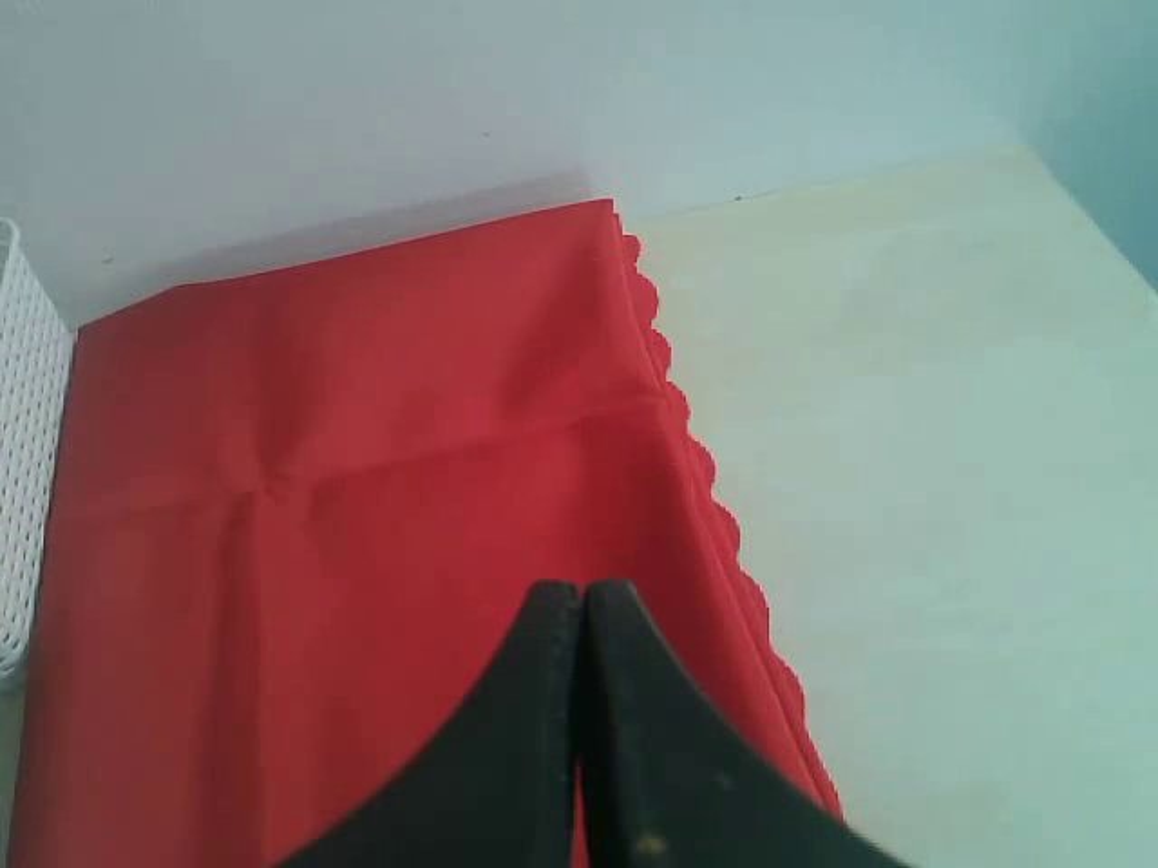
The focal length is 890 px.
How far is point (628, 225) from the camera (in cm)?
54.3
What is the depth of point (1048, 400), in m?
0.444
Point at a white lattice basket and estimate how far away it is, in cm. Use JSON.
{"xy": [33, 335], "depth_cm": 44.0}
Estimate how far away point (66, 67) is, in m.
0.393
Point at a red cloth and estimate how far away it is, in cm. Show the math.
Location: (328, 462)
Edge pixels: (45, 569), (715, 505)
Size in pixels = sqrt((715 - 45)^2 + (569 - 505)^2) = 673 px
Physical size ≈ 30.0 cm
Distance = focal length * physical size / size in pixels = 890 * 30.0 / 673 = 39.7 cm
